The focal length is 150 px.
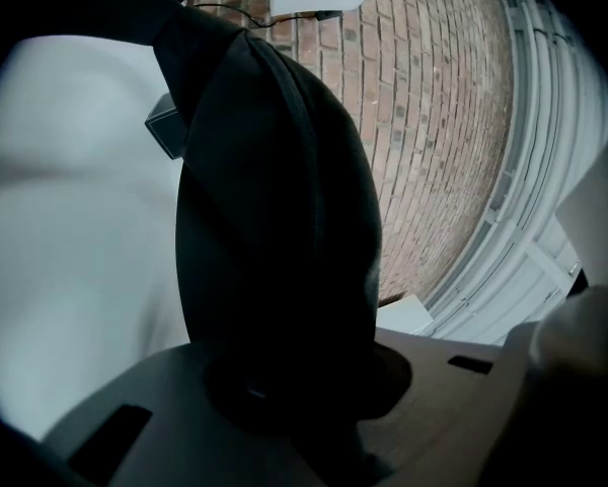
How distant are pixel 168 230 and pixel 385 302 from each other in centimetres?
140.1

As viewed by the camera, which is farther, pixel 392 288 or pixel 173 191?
pixel 392 288

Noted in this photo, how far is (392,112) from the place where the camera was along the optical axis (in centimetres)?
34.0

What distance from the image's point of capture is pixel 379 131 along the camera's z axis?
374 millimetres

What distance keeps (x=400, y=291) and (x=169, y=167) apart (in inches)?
57.59

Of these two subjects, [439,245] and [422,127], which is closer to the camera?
[422,127]

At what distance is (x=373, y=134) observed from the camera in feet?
1.24

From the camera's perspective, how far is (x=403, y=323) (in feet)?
2.97

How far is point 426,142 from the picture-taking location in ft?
1.36

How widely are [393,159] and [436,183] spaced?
0.30 m

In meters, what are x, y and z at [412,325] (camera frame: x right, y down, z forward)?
(0.773, 0.577, 0.880)

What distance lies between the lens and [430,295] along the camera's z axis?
1485 mm

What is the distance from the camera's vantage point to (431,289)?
137.2cm

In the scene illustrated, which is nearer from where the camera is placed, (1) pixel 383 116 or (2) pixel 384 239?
(1) pixel 383 116

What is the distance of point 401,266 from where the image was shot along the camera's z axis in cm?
85.5

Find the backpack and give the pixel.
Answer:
(271, 209)

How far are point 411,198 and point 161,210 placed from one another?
2.559 feet

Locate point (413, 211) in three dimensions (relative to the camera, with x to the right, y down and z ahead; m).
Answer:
(0.496, -0.144, 0.602)
